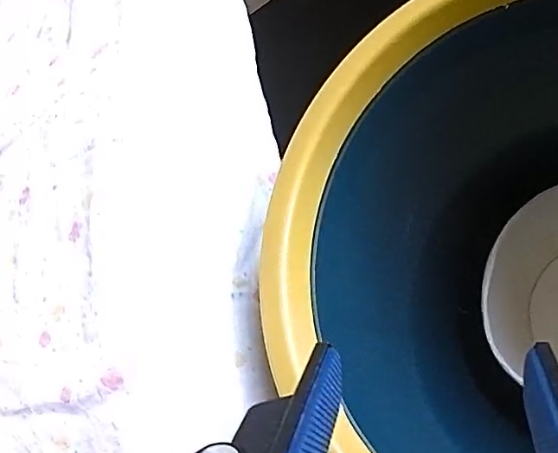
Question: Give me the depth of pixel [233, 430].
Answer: 16.8 centimeters.

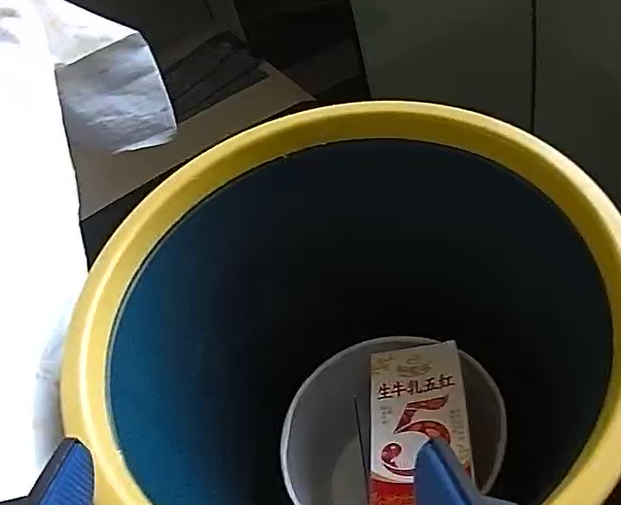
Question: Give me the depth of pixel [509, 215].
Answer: 25.0 centimeters.

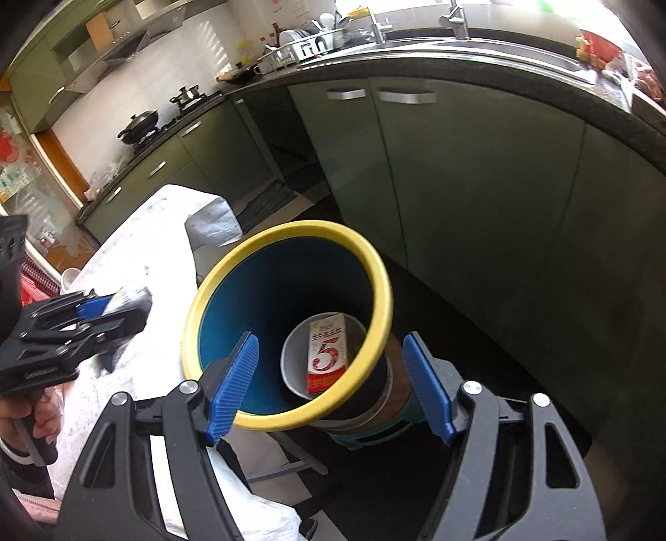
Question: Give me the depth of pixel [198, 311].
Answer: 27.9 centimeters.

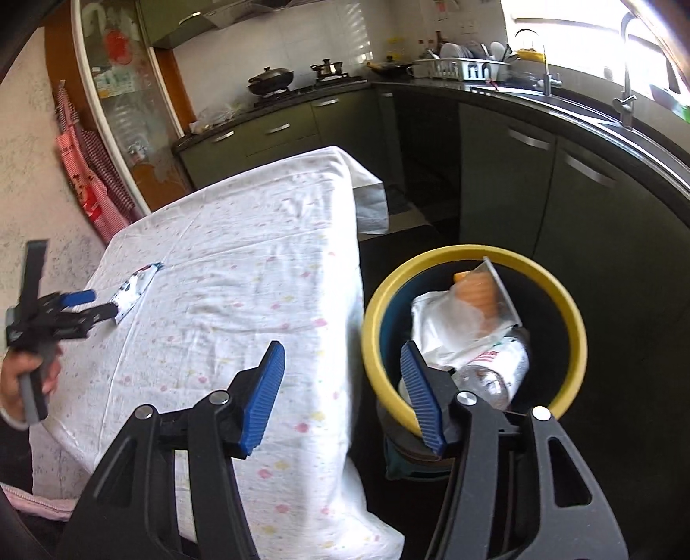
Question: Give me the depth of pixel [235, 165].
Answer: 143.5 centimeters.

